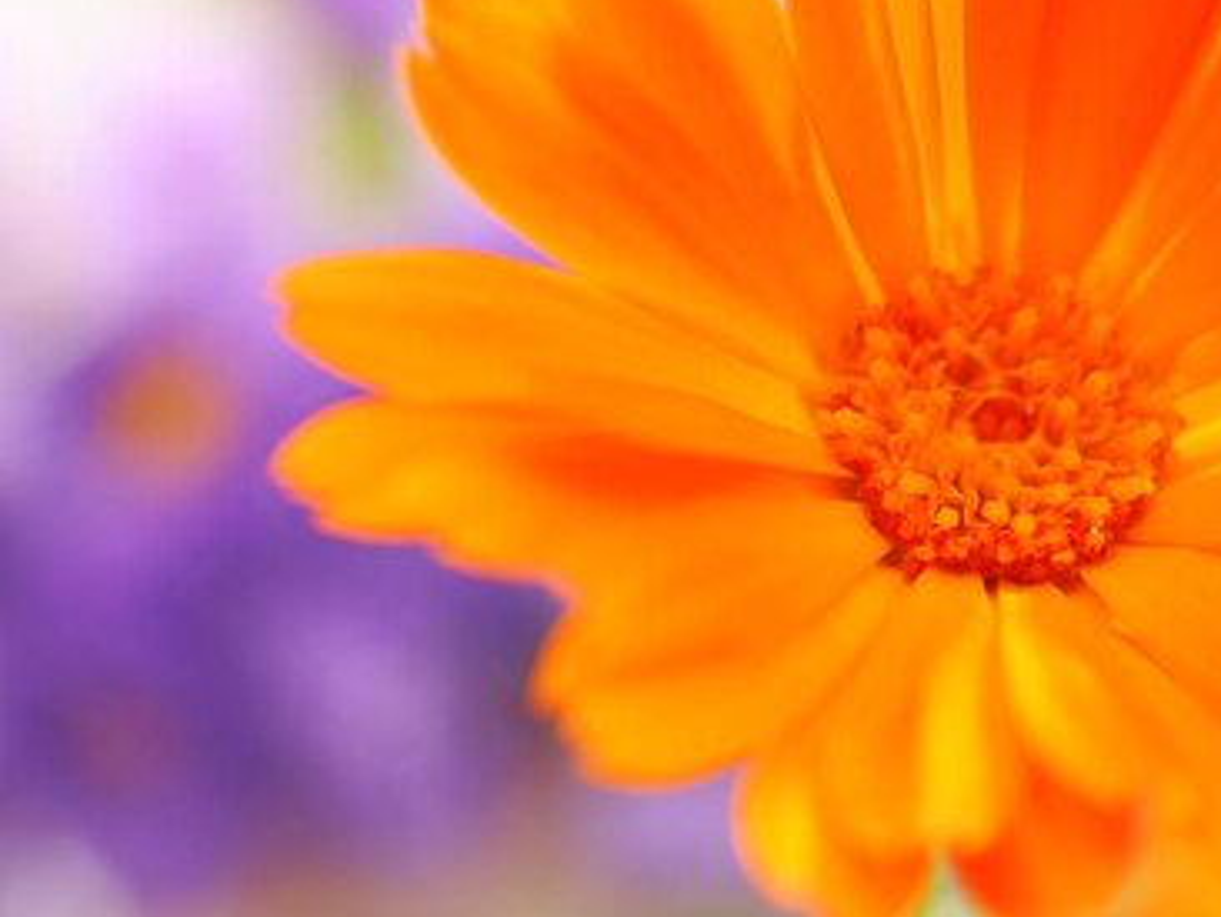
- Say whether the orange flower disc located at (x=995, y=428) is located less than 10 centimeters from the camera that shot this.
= No.
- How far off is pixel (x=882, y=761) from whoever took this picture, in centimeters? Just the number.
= 15.7
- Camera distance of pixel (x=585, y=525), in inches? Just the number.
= 6.1
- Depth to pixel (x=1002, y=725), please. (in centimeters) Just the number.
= 15.9
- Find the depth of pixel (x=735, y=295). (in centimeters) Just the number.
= 16.7
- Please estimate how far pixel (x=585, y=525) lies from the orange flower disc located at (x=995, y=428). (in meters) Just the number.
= 0.027
